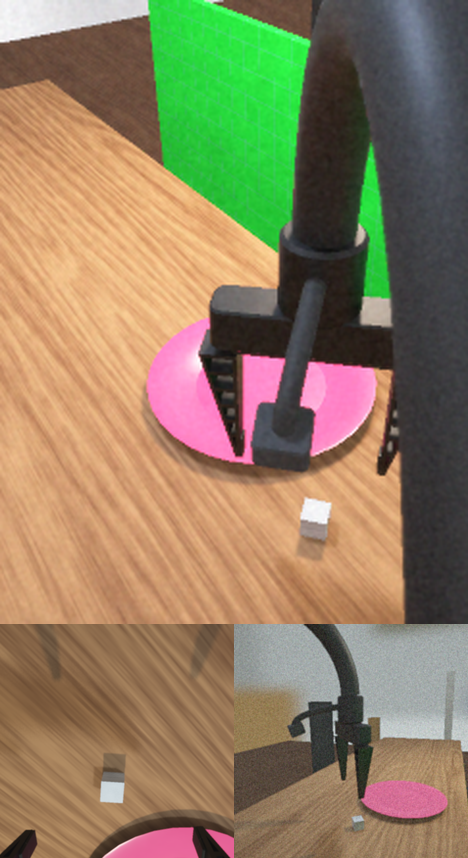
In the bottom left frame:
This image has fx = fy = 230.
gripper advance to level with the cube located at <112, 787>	75 mm
